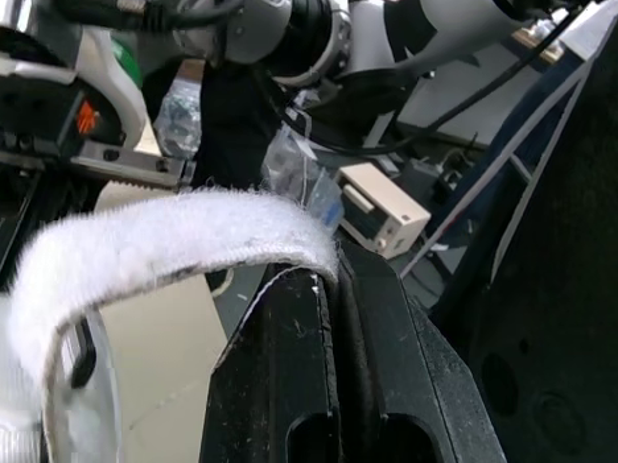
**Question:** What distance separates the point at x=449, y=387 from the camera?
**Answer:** 64 millimetres

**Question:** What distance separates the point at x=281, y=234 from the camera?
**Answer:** 80 millimetres

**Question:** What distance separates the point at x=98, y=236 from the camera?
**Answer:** 71 millimetres

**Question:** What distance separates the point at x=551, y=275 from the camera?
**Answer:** 231 millimetres

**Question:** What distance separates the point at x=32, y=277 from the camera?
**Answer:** 73 millimetres

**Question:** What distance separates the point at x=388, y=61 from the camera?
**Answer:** 324 millimetres

